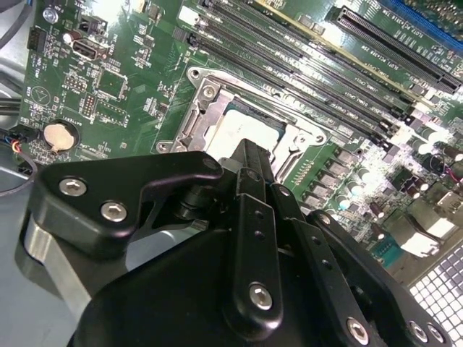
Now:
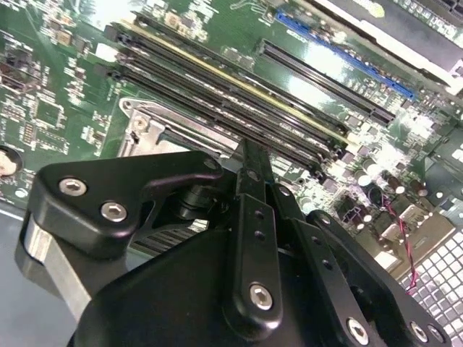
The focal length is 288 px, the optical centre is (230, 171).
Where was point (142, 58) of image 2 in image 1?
[216, 25]
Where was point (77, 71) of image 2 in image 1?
[147, 38]
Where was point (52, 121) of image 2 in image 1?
[114, 92]
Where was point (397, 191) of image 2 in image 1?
[456, 158]
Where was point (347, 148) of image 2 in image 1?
[415, 114]
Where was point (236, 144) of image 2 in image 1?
[300, 114]
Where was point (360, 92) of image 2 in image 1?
[428, 58]
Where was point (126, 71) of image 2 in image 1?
[200, 38]
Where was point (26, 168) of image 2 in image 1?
[82, 142]
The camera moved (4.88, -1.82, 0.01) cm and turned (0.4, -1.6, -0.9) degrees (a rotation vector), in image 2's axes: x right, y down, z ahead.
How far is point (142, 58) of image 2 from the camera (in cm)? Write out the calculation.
In image 1: (216, 25)
Lens distortion: small
With the camera's turn undone = (216, 25) rotated by (-0.4, 1.6, 0.9) degrees = (226, 28)
Parallax in x = 226 - 142 = 84 px
Pixels from centre = 226 - 230 = -4 px
Depth = (focal length * move right - pixels from centre * move ahead) / parallax = (288 * 4.88 - (-4) * 0.01) / 84 = (1405.44 - (-0.04)) / 84 = 1405.48 / 84 = 16.7 cm
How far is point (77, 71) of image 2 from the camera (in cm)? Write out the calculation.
In image 1: (147, 38)
Lens distortion: small
With the camera's turn undone = (147, 38) rotated by (-0.4, 1.6, 0.9) degrees = (158, 40)
Parallax in x = 158 - 77 = 81 px
Pixels from centre = 158 - 230 = -72 px
Depth = (focal length * move right - pixels from centre * move ahead) / parallax = (288 * 4.88 - (-72) * 0.01) / 81 = (1405.44 - (-0.72)) / 81 = 1406.16 / 81 = 17.4 cm
